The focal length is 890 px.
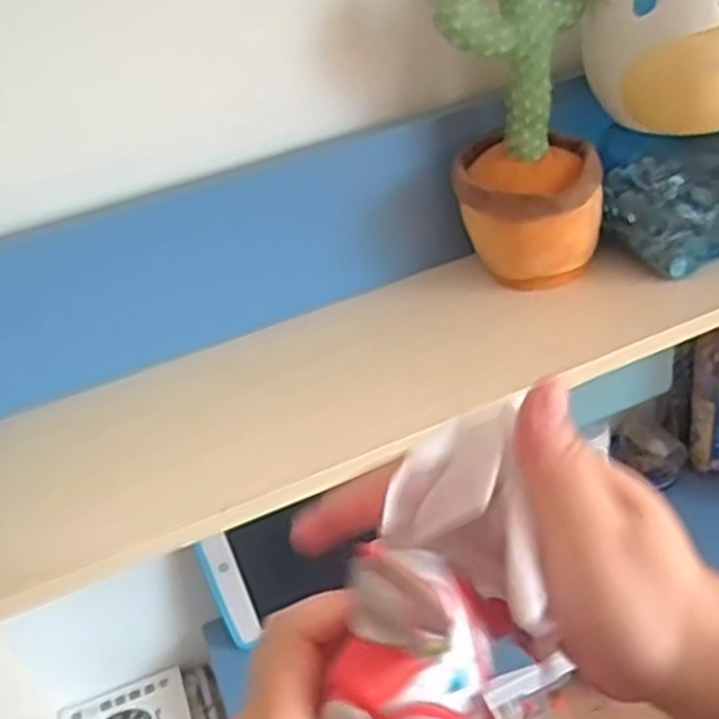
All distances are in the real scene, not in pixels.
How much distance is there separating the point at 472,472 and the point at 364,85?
500 millimetres

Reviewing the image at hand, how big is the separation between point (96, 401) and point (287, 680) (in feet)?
1.68

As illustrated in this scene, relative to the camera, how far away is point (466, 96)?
28.30 inches

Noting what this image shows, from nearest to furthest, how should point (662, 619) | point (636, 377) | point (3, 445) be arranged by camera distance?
point (662, 619) < point (3, 445) < point (636, 377)

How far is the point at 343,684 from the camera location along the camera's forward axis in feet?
0.87

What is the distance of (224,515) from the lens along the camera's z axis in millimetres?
802

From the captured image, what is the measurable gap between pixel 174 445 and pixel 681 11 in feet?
1.72

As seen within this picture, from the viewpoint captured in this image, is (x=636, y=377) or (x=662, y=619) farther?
(x=636, y=377)

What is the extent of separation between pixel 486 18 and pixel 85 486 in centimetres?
47.3

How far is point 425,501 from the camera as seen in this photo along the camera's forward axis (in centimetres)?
29.6

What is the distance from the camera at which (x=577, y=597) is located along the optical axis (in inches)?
10.71

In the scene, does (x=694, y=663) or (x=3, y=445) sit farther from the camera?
(x=3, y=445)

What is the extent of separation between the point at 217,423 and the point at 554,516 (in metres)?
0.55

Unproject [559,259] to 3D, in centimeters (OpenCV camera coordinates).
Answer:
(16.2, -8.1, 70.6)

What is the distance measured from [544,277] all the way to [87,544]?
1.402 ft

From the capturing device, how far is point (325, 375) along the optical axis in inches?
32.16

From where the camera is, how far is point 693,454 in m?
0.98

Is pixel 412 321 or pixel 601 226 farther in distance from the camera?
pixel 412 321

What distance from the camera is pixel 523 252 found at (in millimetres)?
701

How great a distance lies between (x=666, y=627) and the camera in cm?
27.0

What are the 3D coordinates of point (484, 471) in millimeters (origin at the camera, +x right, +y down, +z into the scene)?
(40, 36, 280)

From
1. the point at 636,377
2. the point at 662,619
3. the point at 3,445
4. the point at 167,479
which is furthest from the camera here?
the point at 636,377

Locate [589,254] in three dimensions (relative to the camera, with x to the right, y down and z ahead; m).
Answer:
(0.189, -0.086, 0.714)
